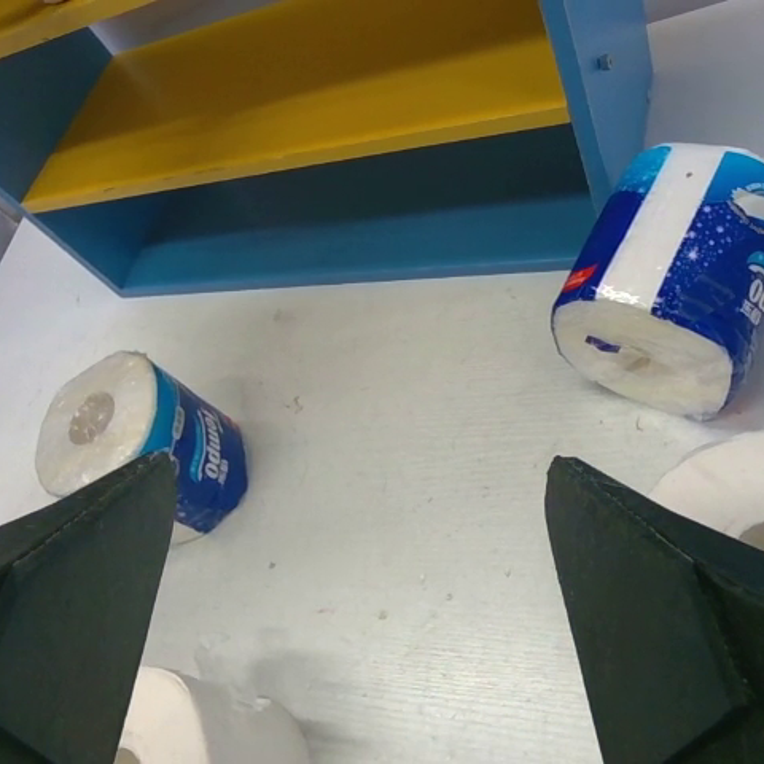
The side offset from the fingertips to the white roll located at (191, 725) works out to 8.3 cm to the left.
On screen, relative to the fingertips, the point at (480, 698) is lower.
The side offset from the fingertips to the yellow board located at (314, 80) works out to 3.8 cm to the left.
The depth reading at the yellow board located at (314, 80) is 50.1 cm.
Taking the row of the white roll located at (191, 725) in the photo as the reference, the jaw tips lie above it.
